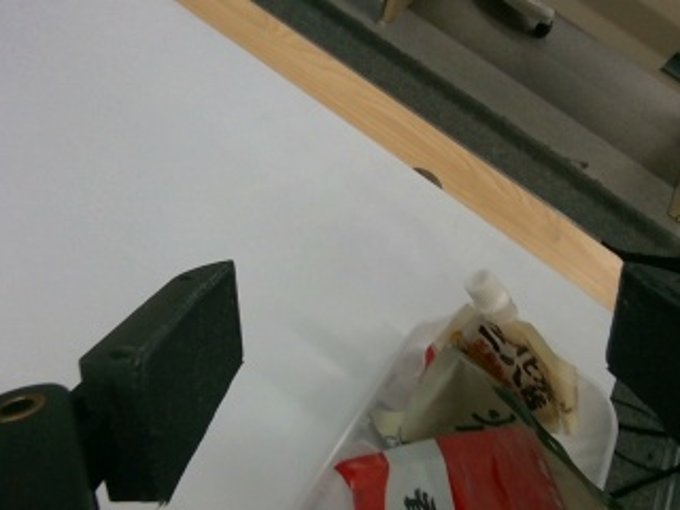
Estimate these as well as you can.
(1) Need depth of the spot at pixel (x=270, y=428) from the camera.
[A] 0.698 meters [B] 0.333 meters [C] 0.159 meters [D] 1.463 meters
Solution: B
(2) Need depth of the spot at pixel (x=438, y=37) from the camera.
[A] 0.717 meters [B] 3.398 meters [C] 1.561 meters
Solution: C
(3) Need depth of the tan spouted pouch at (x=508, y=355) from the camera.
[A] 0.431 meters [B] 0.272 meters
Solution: B
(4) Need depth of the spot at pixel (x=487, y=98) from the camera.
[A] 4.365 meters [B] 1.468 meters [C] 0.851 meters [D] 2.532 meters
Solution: B
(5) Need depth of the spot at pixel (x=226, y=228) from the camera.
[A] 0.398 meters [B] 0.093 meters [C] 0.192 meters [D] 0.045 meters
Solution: A
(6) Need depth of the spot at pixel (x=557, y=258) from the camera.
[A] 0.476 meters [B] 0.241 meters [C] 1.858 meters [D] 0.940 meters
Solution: A
